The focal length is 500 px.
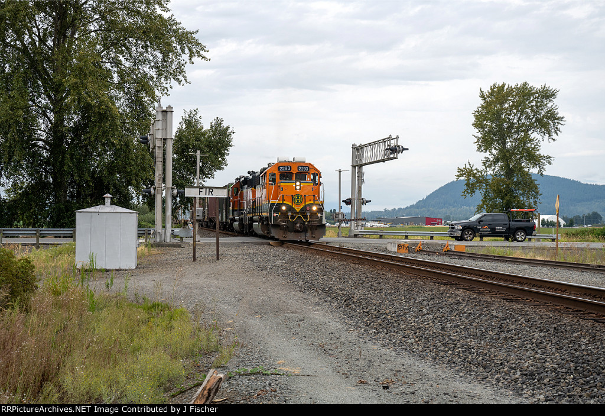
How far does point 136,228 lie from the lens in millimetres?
14398

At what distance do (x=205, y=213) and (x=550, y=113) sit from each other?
118 feet

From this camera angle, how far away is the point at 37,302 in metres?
6.89

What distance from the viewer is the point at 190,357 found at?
6020mm

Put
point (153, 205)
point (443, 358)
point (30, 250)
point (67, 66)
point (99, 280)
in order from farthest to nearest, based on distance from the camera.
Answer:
point (153, 205)
point (67, 66)
point (30, 250)
point (99, 280)
point (443, 358)

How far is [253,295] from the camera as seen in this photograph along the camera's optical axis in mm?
10023

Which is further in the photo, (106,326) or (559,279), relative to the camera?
(559,279)

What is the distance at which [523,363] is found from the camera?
5.71 m

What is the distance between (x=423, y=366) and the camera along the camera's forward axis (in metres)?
5.89

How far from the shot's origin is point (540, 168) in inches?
1896

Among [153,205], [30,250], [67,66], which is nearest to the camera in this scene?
[30,250]

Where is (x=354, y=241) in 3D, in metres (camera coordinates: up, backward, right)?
(-1.98, -29.31, 3.04)

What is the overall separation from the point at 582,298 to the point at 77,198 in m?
28.5

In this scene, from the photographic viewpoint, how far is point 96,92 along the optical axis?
25844mm

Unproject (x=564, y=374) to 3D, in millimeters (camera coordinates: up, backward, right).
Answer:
(-1776, -5328, 2803)

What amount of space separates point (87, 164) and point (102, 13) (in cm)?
909

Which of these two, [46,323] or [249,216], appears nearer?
[46,323]

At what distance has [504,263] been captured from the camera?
16.8 m

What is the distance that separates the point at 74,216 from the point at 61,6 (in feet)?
39.3

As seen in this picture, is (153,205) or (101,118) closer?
(101,118)

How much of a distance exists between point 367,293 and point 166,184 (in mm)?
16829

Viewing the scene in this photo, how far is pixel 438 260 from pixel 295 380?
13.0 m

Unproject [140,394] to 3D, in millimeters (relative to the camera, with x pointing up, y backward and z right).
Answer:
(-1742, -4664, -1518)
